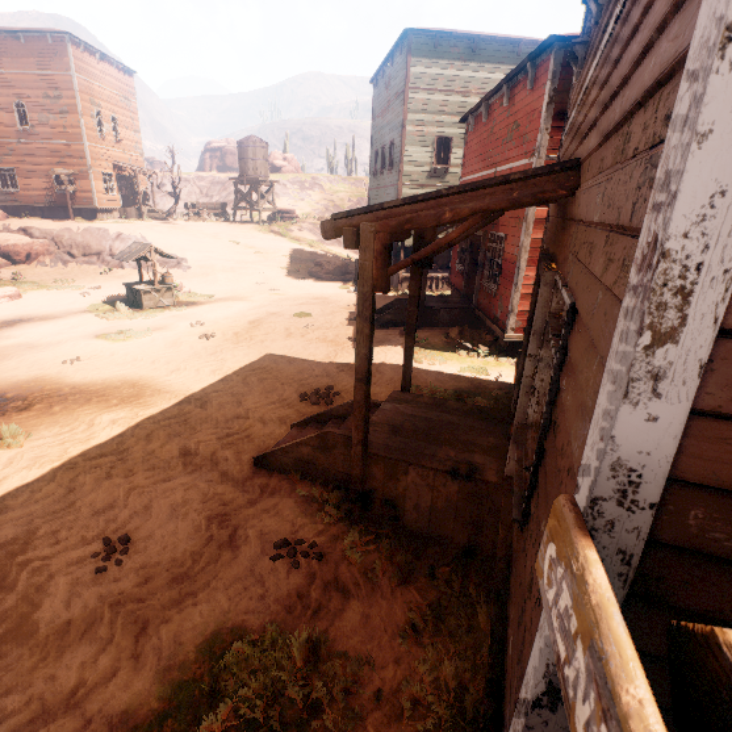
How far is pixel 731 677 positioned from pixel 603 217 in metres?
1.74

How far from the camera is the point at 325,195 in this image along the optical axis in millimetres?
48286

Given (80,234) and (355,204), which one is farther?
(355,204)

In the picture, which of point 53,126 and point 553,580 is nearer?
point 553,580

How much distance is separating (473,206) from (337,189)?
50.5 meters

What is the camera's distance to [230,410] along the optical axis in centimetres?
817

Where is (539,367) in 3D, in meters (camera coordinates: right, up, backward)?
(1.55, -0.01, -3.86)

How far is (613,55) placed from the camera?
8.67 ft

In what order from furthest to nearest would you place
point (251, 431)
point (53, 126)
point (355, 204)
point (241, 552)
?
point (355, 204), point (53, 126), point (251, 431), point (241, 552)

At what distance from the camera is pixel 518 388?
6.10 m

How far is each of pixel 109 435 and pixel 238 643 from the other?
4.84 m

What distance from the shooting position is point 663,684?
56.2 inches

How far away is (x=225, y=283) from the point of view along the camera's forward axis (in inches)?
838

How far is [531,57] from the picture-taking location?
9.35 m

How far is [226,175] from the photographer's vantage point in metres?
53.6

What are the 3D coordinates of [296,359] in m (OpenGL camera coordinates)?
(-1.88, 0.17, -11.10)

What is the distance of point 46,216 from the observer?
29532 millimetres

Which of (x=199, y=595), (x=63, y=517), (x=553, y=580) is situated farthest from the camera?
(x=63, y=517)

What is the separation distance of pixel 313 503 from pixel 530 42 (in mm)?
22862

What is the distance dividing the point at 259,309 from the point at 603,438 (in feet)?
51.5

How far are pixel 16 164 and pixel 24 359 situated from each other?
2772cm

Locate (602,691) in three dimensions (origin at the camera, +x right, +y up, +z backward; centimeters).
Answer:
(39, -54, -71)

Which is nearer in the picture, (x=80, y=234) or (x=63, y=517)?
(x=63, y=517)
